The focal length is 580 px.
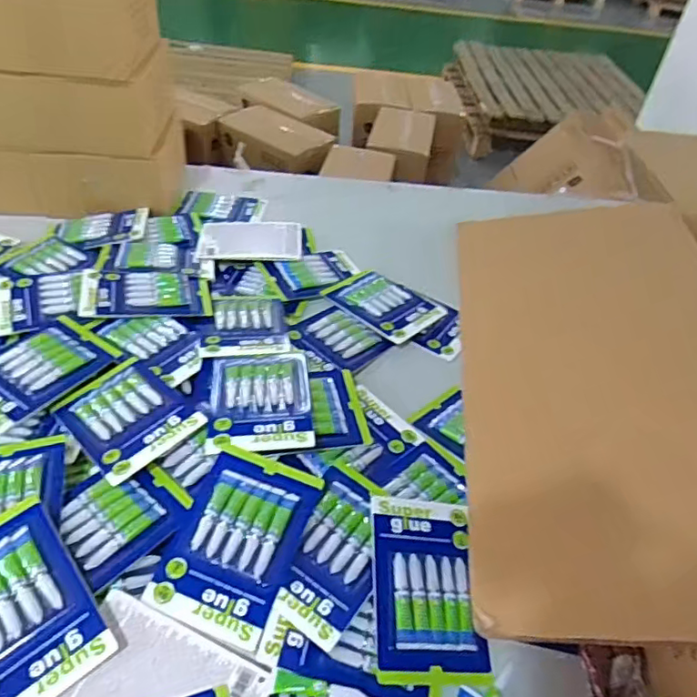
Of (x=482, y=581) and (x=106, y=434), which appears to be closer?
(x=482, y=581)

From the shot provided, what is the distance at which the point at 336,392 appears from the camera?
0.710 metres

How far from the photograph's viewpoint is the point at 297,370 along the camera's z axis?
695 mm

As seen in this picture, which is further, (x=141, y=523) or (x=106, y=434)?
(x=106, y=434)

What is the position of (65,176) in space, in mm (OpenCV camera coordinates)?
(-484, -293, 987)

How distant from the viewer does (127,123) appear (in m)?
0.943

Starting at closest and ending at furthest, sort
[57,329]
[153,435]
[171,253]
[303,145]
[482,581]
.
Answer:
[482,581] → [153,435] → [57,329] → [171,253] → [303,145]

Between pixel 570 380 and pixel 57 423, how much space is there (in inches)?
21.75

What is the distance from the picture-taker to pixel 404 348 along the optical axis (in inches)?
33.36

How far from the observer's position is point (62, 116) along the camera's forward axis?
921 mm

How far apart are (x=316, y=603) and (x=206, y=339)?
0.366 m

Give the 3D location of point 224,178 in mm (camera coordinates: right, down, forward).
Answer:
(-248, -339, 1153)

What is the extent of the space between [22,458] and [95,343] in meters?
0.188

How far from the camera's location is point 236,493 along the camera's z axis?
1.890 ft

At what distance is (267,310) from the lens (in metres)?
0.818

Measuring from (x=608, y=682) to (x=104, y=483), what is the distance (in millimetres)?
515

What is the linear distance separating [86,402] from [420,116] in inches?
89.29

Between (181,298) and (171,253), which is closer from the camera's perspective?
(181,298)

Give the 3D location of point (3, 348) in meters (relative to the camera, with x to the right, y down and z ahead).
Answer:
(-0.427, -0.001, 0.714)

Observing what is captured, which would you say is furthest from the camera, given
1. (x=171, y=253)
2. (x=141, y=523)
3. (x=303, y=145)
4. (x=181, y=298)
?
(x=303, y=145)

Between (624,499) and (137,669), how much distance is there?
0.416m

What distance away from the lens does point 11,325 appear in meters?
0.745

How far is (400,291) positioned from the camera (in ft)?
2.998
